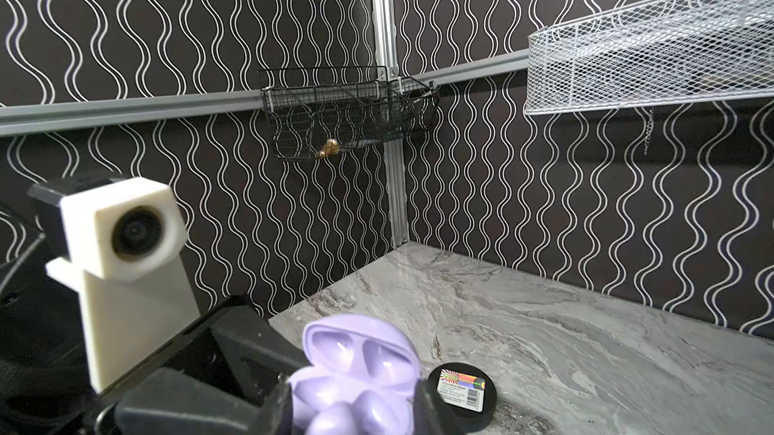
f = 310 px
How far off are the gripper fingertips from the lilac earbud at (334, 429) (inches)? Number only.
0.5
